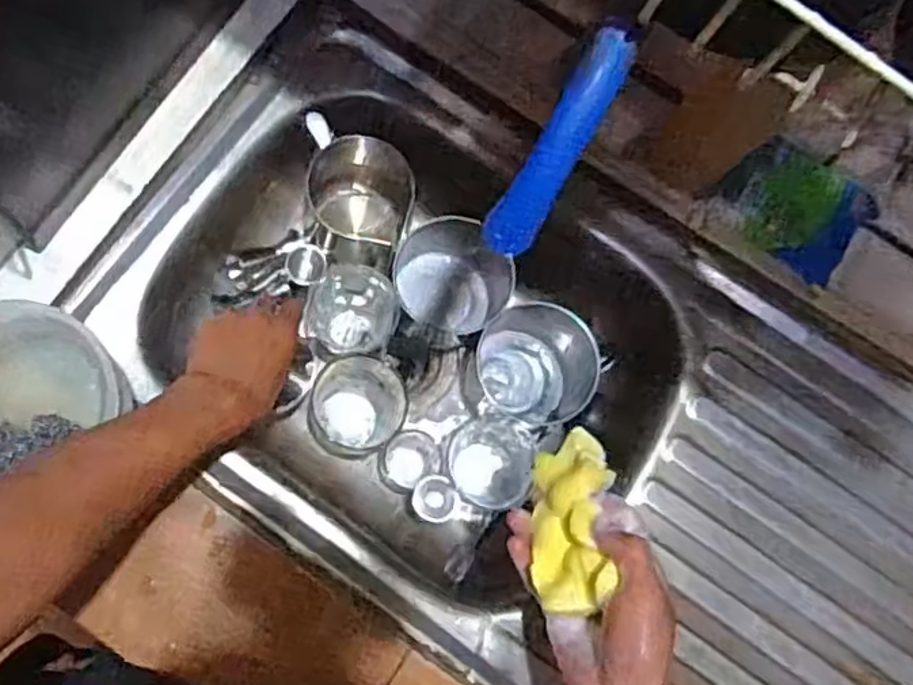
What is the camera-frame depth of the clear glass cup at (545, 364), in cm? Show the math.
Edges: (472, 364), (603, 364)
Actual size across the view ~ 11.8 cm
Apparent size = 603 - 472 = 131 px
Focal length ~ 780 px
Distance from the camera = focal length * actual size / apparent size = 780 * 11.8 / 131 = 70.3 cm
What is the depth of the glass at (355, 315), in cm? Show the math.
Edges: (303, 311), (398, 311)
Actual size across the view ~ 8.9 cm
Apparent size = 398 - 303 = 95 px
Distance from the camera = focal length * actual size / apparent size = 780 * 8.9 / 95 = 73.1 cm
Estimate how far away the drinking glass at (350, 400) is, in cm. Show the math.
Edges: (305, 405), (408, 405)
Actual size across the view ~ 9.2 cm
Apparent size = 408 - 305 = 103 px
Distance from the camera = focal length * actual size / apparent size = 780 * 9.2 / 103 = 69.7 cm
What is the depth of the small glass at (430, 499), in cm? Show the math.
Edges: (434, 474), (434, 524)
Actual size across the view ~ 4.4 cm
Apparent size = 524 - 474 = 50 px
Distance from the camera = focal length * actual size / apparent size = 780 * 4.4 / 50 = 68.6 cm
